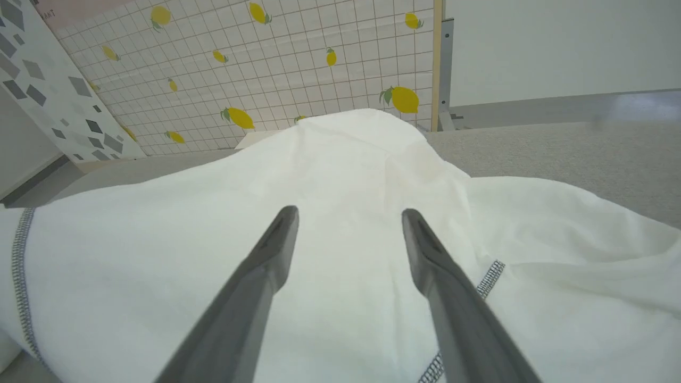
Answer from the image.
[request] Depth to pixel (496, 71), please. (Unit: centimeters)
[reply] 88.8 centimeters
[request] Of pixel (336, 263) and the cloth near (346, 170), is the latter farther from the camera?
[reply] Yep
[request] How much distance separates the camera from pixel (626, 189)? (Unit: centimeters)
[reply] 22.2 centimeters
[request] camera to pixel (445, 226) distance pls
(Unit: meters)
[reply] 0.217 meters
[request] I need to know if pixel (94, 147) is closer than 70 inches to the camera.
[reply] Yep
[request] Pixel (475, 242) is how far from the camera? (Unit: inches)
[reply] 8.1 inches
